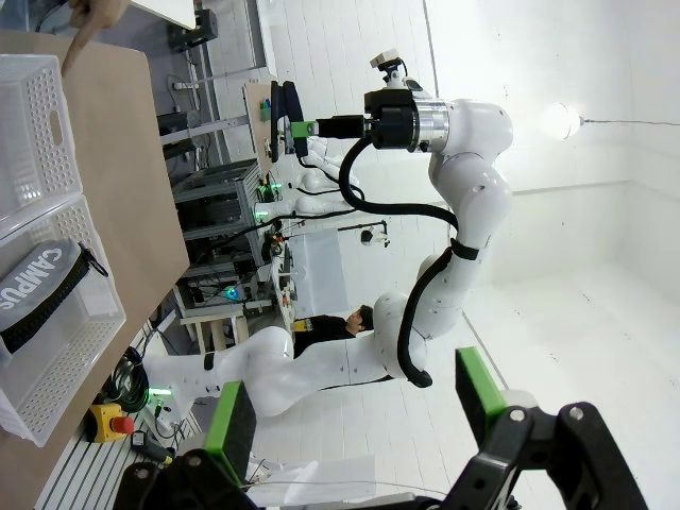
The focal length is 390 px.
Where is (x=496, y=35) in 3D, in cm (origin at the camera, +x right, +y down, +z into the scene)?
(164.3, -239.5, 338.6)

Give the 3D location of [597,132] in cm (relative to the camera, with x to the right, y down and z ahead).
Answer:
(316.0, -159.2, 385.5)

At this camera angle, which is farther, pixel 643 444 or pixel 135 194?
pixel 643 444

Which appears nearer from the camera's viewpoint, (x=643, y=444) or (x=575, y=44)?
(x=643, y=444)

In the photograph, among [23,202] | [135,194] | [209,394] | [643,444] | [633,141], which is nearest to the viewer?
[23,202]

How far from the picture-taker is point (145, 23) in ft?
7.859

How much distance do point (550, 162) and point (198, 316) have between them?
4110 millimetres

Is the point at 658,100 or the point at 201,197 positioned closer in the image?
the point at 201,197

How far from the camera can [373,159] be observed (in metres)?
3.941

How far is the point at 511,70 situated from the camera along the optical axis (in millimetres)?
3556

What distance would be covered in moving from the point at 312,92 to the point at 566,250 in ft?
12.353

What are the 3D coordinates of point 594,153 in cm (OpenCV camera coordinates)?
(315.9, -134.6, 398.3)

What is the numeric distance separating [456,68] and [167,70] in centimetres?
282.6

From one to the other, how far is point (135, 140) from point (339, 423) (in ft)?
10.350

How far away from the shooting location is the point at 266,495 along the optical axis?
87.7 cm

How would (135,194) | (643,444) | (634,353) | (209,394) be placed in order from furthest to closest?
(634,353) > (643,444) > (209,394) > (135,194)

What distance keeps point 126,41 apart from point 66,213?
2.533 m

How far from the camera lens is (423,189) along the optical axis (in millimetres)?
4111

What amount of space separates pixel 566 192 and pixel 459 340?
90.63 inches

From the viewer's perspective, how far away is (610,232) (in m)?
4.478

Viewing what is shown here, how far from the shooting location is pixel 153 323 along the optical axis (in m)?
2.308

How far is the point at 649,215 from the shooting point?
3.884m

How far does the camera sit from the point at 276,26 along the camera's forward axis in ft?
10.800
